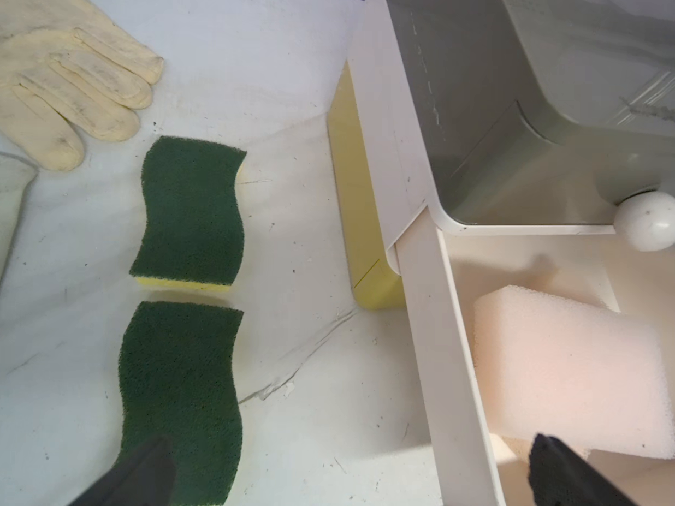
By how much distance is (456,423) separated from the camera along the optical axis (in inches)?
7.19

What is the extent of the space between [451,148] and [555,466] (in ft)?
0.43

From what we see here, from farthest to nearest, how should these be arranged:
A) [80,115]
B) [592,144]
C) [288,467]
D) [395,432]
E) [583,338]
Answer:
1. [80,115]
2. [395,432]
3. [288,467]
4. [583,338]
5. [592,144]

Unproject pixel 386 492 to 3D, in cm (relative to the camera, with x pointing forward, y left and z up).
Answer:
(26.3, -3.6, -16.0)

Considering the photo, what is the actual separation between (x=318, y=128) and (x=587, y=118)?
27.0cm

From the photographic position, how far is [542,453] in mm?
90

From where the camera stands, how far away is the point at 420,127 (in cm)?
20.1

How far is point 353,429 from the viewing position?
27.4cm

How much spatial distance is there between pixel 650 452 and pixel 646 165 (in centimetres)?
14.0

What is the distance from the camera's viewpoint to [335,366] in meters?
0.29

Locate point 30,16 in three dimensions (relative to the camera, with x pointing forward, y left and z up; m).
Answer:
(0.327, 0.262, 0.190)

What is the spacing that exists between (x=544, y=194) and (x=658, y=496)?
0.598 feet

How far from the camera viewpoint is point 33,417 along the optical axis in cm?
23.0

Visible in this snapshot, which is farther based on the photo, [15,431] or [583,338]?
[15,431]

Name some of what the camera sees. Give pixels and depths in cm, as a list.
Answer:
- sponge [573, 368]: 18.8 cm

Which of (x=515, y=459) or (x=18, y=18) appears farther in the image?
(x=18, y=18)

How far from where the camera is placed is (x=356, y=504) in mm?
256

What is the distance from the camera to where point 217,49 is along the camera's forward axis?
378mm
